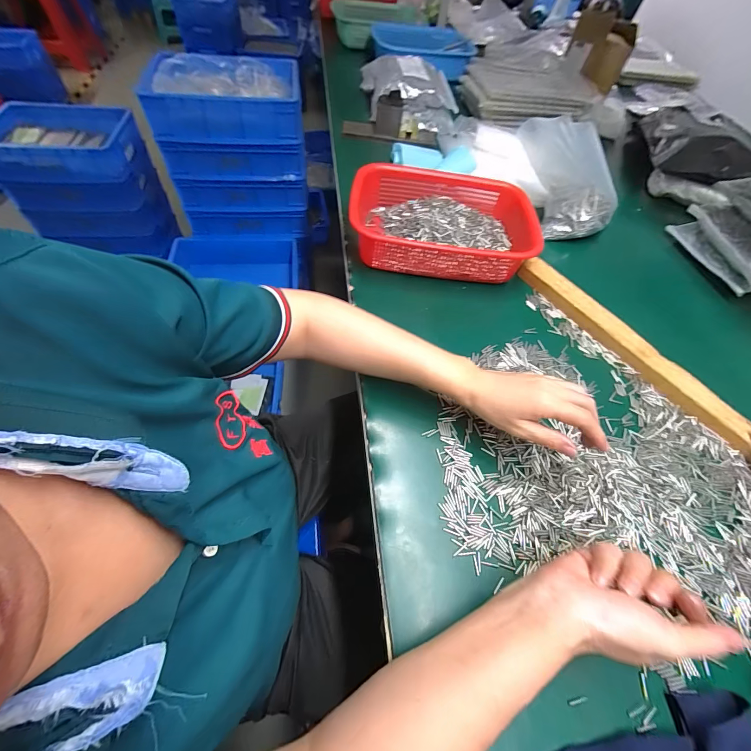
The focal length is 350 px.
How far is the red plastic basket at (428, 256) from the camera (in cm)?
56.9
